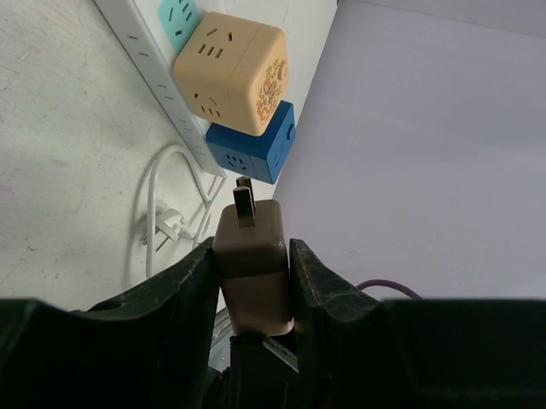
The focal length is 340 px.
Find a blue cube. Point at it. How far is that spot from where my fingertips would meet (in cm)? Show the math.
Where the fingertips would meet: at (254, 245), depth ~ 14.9 cm
Blue cube: at (254, 157), depth ~ 28.1 cm
Forward = object depth - fingertip depth = 28.1 - 14.9 = 13.2 cm
Right of the fingertips ~ -0.5 cm
Down from the fingertips ~ -5.9 cm
Distance = sqrt(forward**2 + right**2 + down**2) = sqrt(13.2**2 + (-0.5)**2 + (-5.9)**2) = 14.5 cm
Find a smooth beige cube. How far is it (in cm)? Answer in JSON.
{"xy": [230, 70], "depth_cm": 20.3}
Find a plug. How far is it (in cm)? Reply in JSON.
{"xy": [249, 246], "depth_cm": 11.9}
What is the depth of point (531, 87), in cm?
66.4
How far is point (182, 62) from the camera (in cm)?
21.0
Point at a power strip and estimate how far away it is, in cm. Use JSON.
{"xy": [133, 20], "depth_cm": 18.1}
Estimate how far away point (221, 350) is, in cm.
74.0
